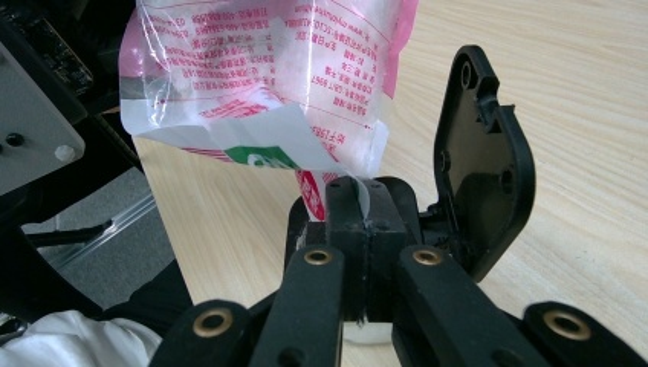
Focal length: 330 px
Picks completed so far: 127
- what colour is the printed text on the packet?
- Pinkish red
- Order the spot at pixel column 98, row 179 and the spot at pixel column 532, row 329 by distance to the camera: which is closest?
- the spot at pixel column 532, row 329
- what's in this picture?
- A black gripper is holding a crinkled pink and white plastic packet over a light wood-grain surface, with a black flap standing up to the right.
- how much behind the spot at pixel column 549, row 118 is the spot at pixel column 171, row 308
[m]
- 0.10 metres
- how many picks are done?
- 127 picks have been completed so far.
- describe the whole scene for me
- A black gripper reaches in from the bottom and has its jaws at the lower edge of a crinkled plastic packet with printed text. An upright black flap is to the right, over a light wood-grain tabletop. On the left there's grey and black equipment, a grey floor and some white fabric in the bottom corner.
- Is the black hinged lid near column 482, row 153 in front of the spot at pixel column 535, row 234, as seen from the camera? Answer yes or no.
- yes
